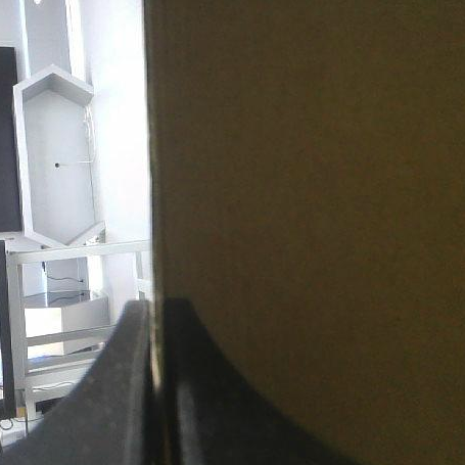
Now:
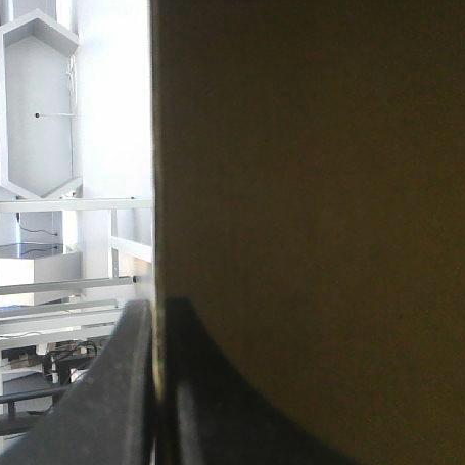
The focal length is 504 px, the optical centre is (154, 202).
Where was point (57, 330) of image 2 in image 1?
hidden
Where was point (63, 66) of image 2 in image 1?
[80, 116]
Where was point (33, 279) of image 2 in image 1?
[62, 328]
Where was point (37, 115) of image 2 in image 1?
[57, 165]
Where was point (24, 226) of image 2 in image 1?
[50, 275]
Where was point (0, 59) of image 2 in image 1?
[19, 115]
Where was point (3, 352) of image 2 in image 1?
[37, 404]
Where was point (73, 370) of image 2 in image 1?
hidden
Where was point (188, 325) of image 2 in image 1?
on the gripper
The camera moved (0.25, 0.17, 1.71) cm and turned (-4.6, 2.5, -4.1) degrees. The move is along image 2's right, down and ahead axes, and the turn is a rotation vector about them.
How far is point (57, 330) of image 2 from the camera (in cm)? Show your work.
Same point in image 1: hidden, so can't triangulate
Depth by eye ≈ 259.7 cm
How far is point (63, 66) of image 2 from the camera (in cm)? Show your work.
Same point in image 1: (80, 116)
Lens distortion: small
Corrected for the turn = (80, 116) rotated by (4.6, -2.5, 4.1) degrees = (64, 67)
Parallax in x = 64 - 63 = 1 px, too small to triangulate
Depth by eye ≈ 464.5 cm
